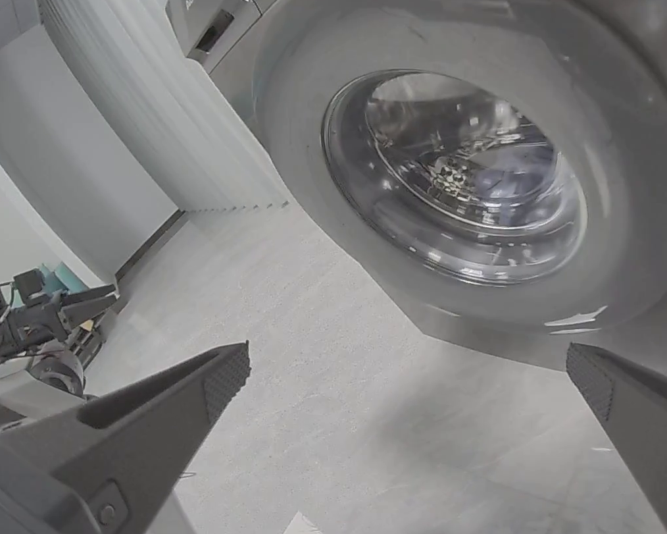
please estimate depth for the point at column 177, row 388 87 millimeters.
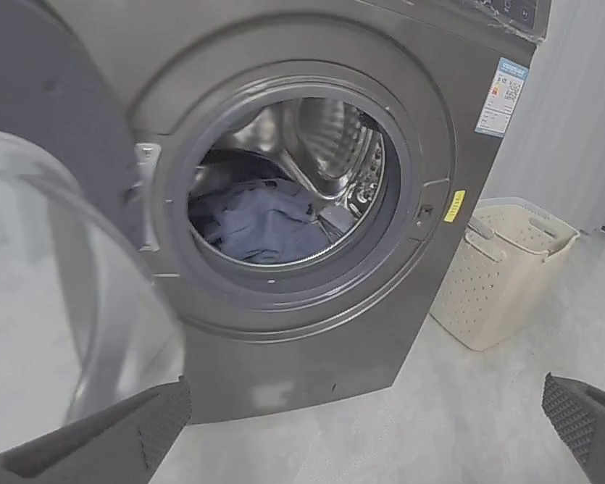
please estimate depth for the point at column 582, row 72 1161 millimeters.
